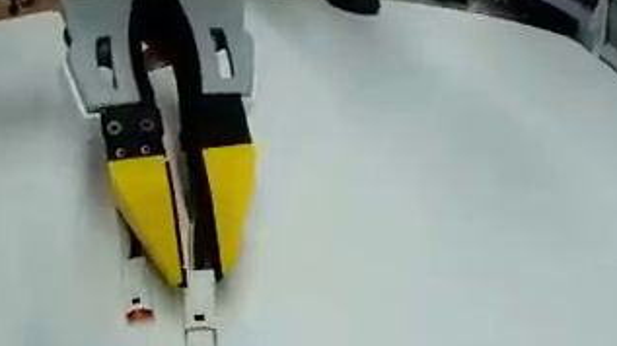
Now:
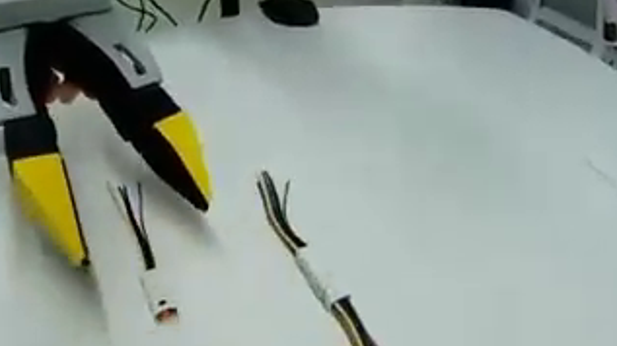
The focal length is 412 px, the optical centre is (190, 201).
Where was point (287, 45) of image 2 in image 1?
[345, 32]
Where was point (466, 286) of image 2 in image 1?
[492, 341]
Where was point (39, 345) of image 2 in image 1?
[5, 322]
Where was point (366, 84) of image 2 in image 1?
[422, 88]
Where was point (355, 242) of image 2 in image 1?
[380, 266]
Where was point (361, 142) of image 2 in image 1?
[406, 151]
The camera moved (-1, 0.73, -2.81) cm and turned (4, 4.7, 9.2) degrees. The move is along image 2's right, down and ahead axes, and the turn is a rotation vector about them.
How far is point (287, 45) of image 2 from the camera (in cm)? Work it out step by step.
Match in image 1: (345, 32)
Lens distortion: too large to triangulate
Depth by eye ~ 44.2 cm
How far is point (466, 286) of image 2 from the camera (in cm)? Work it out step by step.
Match in image 1: (492, 341)
Lens distortion: too large to triangulate
Depth by eye ~ 17.2 cm
